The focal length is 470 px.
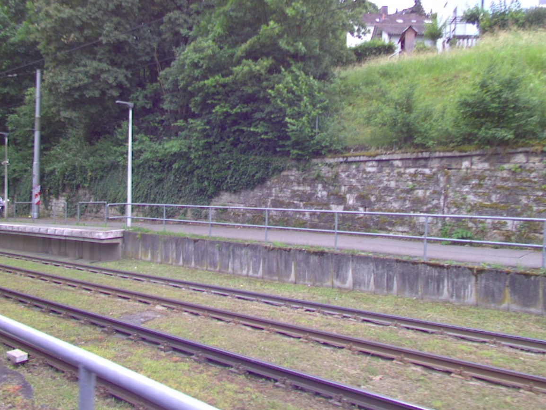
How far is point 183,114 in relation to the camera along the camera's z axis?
20.7 m

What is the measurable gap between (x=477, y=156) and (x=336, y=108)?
615 cm

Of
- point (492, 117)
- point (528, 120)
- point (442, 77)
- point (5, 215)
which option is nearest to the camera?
point (528, 120)

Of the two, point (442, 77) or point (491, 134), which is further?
point (442, 77)

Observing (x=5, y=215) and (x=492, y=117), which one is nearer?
(x=492, y=117)

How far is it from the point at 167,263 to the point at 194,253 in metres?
1.31

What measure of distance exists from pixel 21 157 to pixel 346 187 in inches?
841

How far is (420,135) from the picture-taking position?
490 inches

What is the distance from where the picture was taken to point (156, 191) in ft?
60.9

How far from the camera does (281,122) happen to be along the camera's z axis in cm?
1491

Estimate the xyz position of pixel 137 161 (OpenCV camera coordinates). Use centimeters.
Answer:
(-565, -175, 1929)

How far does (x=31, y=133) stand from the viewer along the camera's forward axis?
26368 millimetres

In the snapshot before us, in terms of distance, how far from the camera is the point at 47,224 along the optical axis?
20765mm

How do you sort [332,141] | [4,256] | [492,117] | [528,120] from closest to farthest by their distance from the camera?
[528,120] < [492,117] < [332,141] < [4,256]

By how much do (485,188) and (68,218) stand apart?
19.1m

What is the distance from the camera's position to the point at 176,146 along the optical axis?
1696 centimetres

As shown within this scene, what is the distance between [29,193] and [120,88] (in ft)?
27.8

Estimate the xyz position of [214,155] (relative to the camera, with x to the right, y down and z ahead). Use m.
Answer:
(-2.11, -1.70, 16.73)

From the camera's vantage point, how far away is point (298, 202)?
1474 cm

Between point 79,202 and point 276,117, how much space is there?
1228 centimetres

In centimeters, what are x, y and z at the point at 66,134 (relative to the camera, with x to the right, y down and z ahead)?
(-1168, -386, 2585)

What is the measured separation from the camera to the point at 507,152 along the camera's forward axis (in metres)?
11.2

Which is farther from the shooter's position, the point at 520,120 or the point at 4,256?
the point at 4,256
